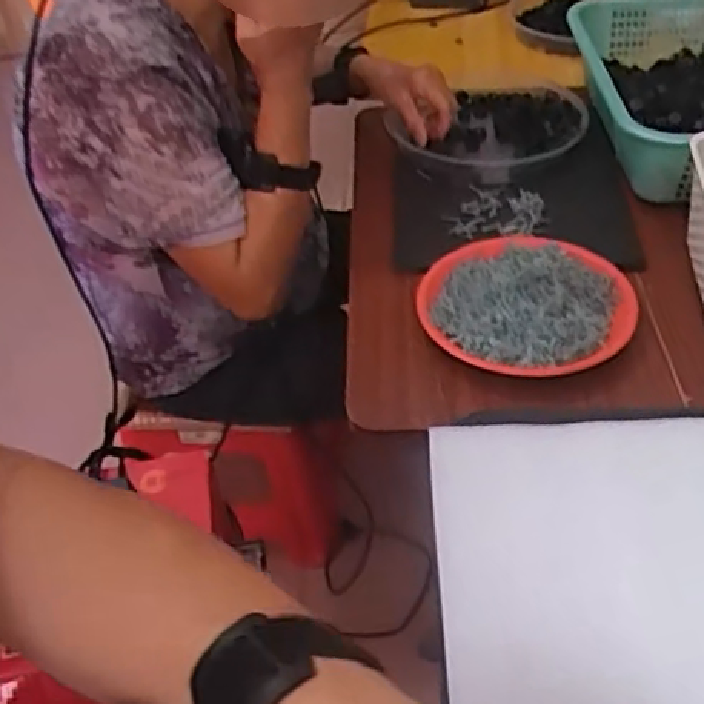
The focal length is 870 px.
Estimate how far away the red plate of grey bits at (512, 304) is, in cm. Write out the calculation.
Opposite edges: (417, 285), (636, 329)
Physical span ≈ 20.5 cm
Span in pixels = sqrt((636 - 417)^2 + (329 - 285)^2) = 223 px
Distance from the camera = focal length * physical span / span in pixels = 870 * 20.5 / 223 = 80.0 cm
